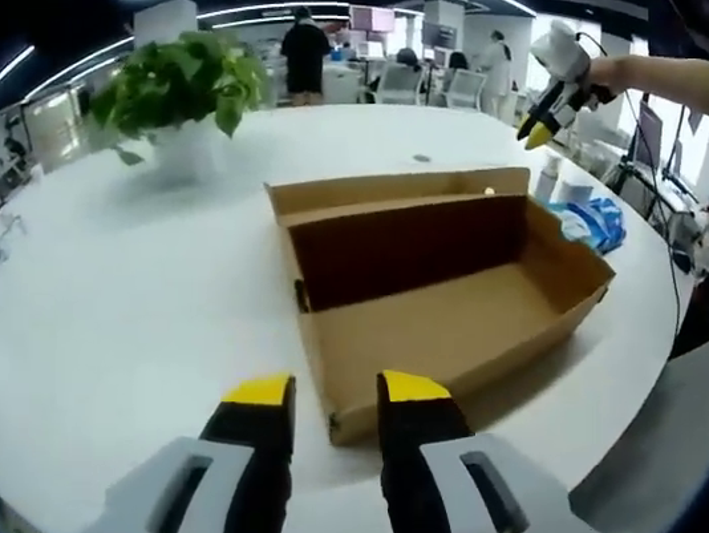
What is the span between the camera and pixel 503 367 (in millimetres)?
177

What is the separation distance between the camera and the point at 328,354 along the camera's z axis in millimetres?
233

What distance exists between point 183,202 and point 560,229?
1.809 feet

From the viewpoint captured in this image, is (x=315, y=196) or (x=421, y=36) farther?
(x=421, y=36)

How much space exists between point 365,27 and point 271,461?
11.855ft

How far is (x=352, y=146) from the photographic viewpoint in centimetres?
59.4

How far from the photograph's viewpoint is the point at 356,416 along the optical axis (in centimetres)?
13.2

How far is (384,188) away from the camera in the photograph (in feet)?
1.302

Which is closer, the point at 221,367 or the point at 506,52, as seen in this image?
the point at 221,367

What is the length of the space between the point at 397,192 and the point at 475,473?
0.390 m

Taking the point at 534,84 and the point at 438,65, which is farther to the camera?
the point at 534,84

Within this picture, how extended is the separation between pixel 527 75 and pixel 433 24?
247.3cm

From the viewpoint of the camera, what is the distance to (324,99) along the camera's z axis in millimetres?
2594

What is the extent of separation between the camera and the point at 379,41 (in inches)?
104.15

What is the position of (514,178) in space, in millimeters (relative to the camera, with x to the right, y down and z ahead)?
(215, -113, 318)

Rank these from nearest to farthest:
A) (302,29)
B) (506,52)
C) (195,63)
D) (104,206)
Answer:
1. (195,63)
2. (104,206)
3. (302,29)
4. (506,52)

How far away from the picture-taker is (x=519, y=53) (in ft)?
11.321

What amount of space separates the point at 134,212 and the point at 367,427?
501mm

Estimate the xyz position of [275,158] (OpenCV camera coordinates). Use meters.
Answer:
(-0.162, -0.222, 0.534)

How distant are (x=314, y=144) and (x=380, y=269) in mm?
447

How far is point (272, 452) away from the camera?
0.063 m

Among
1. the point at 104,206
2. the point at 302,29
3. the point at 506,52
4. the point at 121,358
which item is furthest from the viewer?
the point at 506,52

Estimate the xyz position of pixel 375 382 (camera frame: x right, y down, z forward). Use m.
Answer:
(0.018, 0.094, 0.216)
